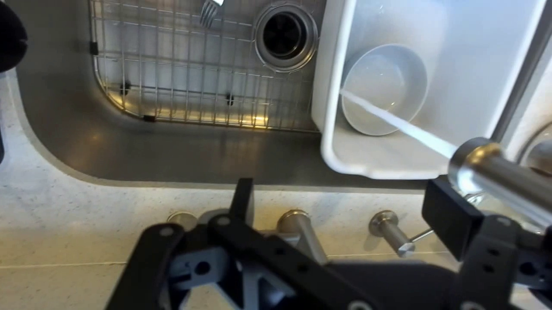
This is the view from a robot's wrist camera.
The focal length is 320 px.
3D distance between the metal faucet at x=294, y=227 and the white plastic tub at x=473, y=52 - 46.3 centimeters
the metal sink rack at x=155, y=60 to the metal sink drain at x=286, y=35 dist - 25.2 centimeters
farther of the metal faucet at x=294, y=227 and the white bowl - the white bowl
